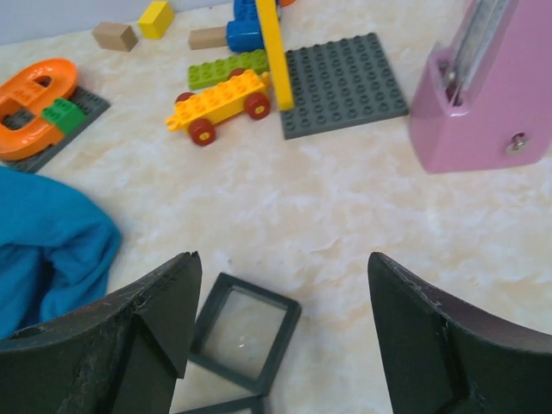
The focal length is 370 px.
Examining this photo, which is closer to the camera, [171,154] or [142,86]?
[171,154]

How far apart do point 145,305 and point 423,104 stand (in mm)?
307

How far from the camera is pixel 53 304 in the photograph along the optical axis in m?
0.30

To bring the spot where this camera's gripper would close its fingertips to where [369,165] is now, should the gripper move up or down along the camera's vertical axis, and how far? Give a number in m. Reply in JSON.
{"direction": "up", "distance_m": 0.061}

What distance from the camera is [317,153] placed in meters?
0.37

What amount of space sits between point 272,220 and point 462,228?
0.529 ft

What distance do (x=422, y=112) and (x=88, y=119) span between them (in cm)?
37.0

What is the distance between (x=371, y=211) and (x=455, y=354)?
260 millimetres

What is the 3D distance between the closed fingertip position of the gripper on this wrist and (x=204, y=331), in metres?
0.17

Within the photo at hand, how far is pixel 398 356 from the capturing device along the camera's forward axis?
108 mm

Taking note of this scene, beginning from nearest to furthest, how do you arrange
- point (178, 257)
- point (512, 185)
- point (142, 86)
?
point (178, 257) → point (512, 185) → point (142, 86)

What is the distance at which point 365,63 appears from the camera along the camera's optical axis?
0.41m

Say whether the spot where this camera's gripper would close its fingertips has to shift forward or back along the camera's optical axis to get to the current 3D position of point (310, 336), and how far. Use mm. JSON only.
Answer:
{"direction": "forward", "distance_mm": 131}

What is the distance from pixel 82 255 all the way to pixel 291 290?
0.584 ft

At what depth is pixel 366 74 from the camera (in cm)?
40.1

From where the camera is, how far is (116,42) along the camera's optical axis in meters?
0.51

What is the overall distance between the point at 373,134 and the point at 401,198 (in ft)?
0.26

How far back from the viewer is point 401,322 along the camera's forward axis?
104mm

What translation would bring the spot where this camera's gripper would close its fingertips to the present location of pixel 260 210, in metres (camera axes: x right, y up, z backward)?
(-0.016, 0.018, -0.197)

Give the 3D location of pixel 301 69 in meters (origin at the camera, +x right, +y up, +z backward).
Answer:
(0.029, 0.156, -0.423)

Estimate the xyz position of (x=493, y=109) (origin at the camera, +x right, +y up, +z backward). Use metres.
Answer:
(0.164, 0.073, -0.273)

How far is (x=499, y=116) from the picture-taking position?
0.28 meters

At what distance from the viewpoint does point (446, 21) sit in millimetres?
436

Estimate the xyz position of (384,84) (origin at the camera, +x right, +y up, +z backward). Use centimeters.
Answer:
(11.4, 13.0, -38.8)

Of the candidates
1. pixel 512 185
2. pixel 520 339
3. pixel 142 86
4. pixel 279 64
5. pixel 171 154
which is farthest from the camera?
pixel 142 86

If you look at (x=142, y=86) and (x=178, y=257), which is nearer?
(x=178, y=257)
